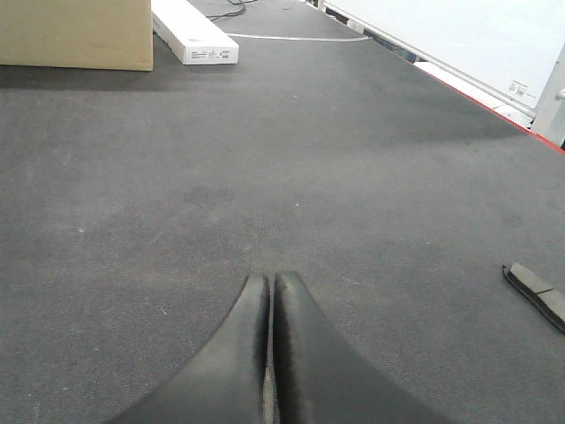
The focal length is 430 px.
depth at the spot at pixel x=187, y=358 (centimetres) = 38.5
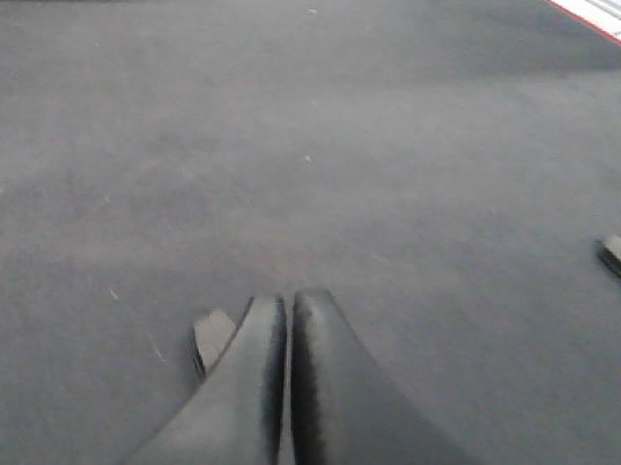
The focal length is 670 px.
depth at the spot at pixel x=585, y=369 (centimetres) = 48.6
